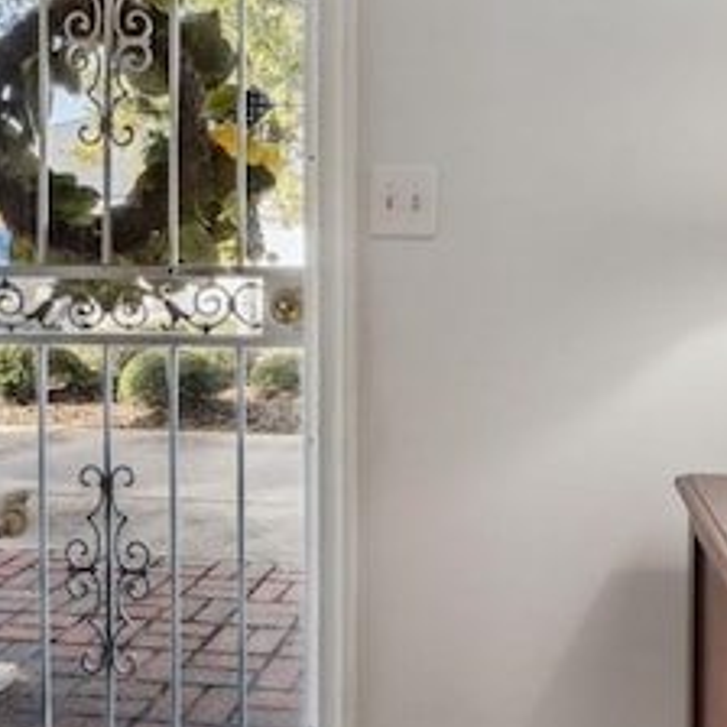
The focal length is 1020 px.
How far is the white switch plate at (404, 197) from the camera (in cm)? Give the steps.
Edge pixels: (404, 164), (404, 239)
Physical size ≈ 12.0 cm
Size in the image = 239 - 164 = 75 px
Distance = focal length × physical size / size in the image = 1020 × 12.0 / 75 = 163.2 cm
